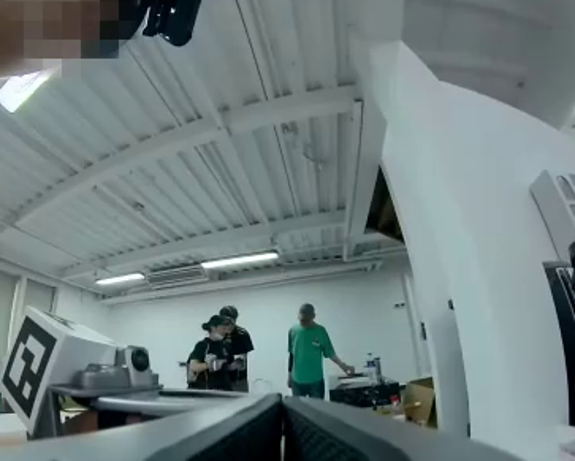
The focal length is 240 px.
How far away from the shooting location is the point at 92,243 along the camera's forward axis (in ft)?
10.26

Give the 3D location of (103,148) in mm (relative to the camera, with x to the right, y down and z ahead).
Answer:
(-1663, -826, 1910)

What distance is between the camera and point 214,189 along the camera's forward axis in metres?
2.63

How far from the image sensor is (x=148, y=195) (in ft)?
8.34

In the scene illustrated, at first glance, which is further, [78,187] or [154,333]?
[154,333]

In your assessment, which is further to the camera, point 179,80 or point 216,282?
point 216,282

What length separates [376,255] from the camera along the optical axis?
383.4 centimetres

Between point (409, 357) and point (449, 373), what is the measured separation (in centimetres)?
254.2

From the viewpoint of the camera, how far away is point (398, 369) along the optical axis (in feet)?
10.25

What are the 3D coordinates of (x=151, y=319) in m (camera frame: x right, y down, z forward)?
(-2.491, 1.515, 3.786)

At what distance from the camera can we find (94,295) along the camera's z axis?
393.7cm

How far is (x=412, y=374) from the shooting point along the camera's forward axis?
9.964 feet

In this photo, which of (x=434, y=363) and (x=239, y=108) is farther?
(x=239, y=108)

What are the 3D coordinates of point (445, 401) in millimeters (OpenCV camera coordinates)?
(977, 988, 1043)

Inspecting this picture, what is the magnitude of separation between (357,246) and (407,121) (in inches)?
117.02

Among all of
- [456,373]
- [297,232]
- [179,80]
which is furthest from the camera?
[297,232]

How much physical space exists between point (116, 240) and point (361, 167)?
3417 millimetres

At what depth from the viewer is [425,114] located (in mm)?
850

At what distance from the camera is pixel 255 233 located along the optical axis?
10.620ft

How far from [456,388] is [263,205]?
264.0cm

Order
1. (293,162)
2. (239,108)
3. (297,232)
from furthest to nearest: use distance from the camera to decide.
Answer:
(297,232) > (293,162) > (239,108)

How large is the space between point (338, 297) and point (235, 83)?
10.637ft

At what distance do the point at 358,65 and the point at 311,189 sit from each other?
150.3 cm
